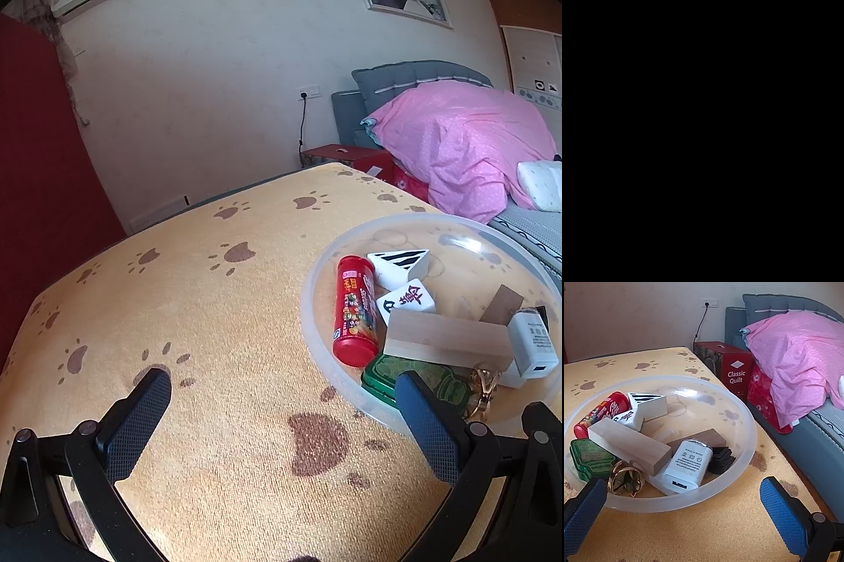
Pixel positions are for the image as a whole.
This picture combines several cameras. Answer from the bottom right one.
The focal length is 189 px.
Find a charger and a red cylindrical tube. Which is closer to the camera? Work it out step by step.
Charger: pixel (687, 466), depth ≈ 14.5 cm
Red cylindrical tube: pixel (599, 413), depth ≈ 21.4 cm
Depths: 14.5 < 21.4
Closer to the camera: charger
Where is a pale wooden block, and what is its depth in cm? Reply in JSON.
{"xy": [630, 444], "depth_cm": 16.8}
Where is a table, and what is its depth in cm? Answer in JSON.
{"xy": [713, 544], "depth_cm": 12.3}
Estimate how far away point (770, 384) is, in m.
1.204
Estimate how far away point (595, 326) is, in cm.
136.7
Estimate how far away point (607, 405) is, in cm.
22.8
